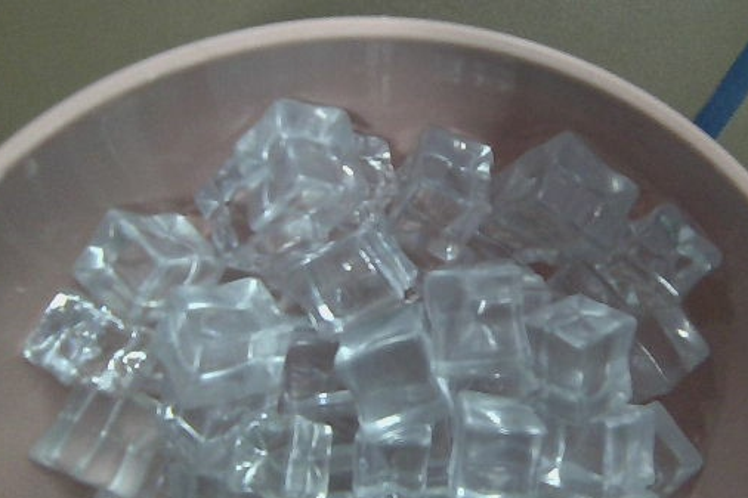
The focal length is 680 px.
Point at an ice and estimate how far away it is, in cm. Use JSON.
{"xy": [139, 256], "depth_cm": 15.4}
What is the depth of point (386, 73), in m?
0.132
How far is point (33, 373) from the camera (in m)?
0.158
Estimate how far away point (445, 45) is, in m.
0.123
